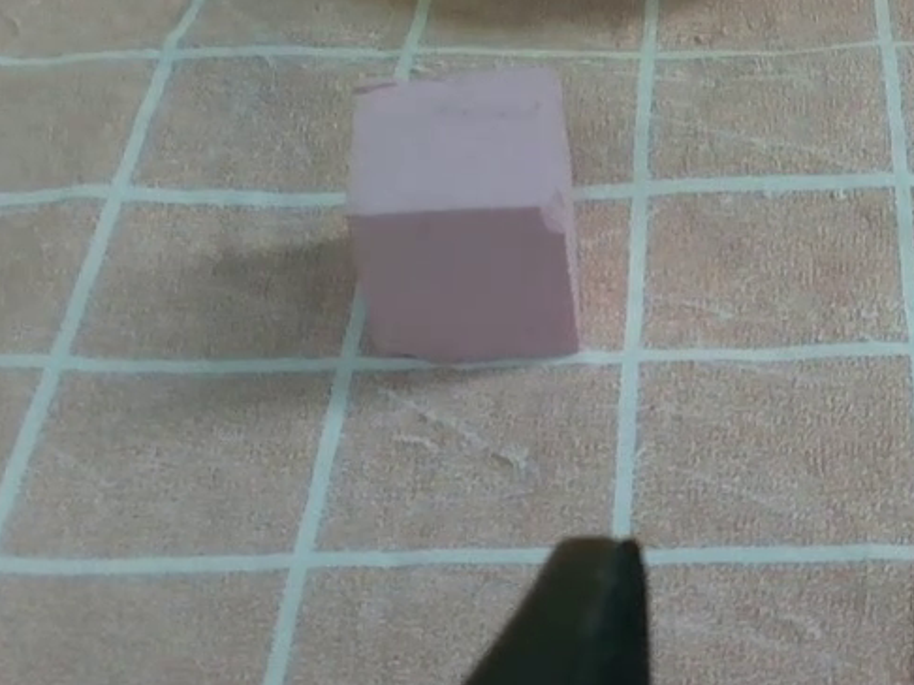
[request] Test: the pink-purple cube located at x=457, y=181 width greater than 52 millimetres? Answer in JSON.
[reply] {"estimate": false}
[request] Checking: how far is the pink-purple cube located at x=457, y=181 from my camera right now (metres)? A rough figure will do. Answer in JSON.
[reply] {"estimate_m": 0.26}
